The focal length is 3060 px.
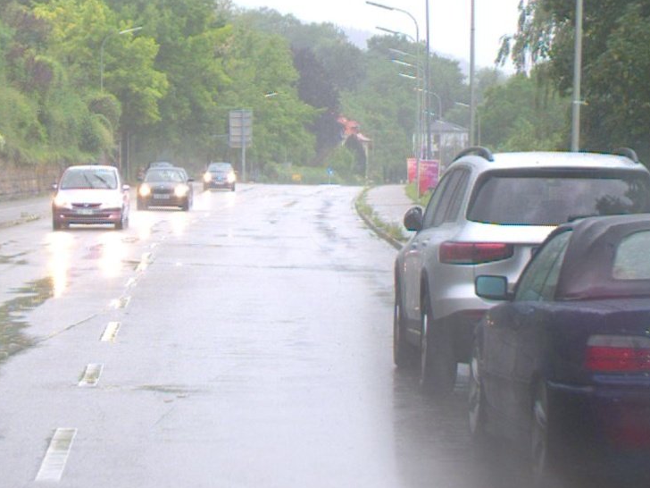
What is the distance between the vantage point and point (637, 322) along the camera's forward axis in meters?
13.4

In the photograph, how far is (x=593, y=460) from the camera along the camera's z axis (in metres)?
13.8

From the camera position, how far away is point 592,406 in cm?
1366

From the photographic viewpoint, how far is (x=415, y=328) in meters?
20.2

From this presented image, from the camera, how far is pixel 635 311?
44.8ft

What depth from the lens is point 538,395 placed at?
50.0 ft

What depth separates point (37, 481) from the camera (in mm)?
14682

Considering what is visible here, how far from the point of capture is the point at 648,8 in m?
71.2
